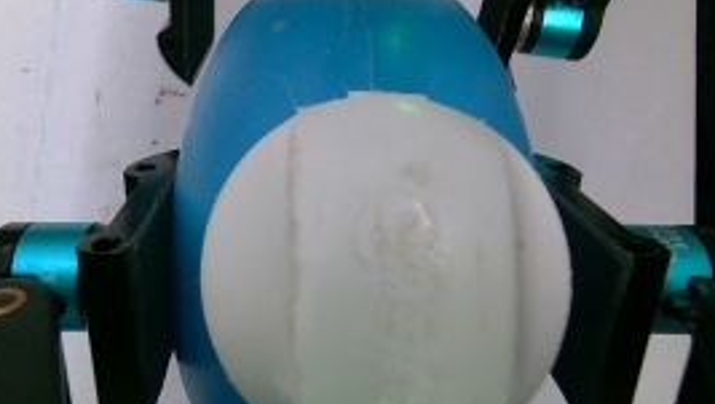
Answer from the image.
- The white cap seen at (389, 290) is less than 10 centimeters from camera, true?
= Yes
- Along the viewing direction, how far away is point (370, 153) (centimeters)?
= 6.1
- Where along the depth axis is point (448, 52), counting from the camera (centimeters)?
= 8.2
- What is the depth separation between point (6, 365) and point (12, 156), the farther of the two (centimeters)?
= 20.2
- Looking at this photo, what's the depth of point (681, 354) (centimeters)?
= 27.1
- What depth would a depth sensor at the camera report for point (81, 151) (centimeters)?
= 26.1
